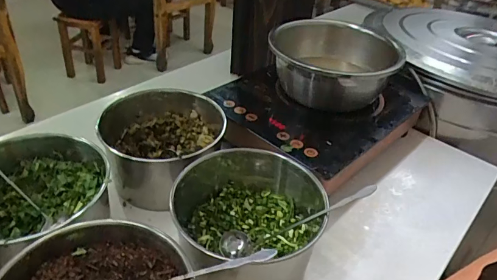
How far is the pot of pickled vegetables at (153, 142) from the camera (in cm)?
71.8
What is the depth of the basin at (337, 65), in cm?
84.3
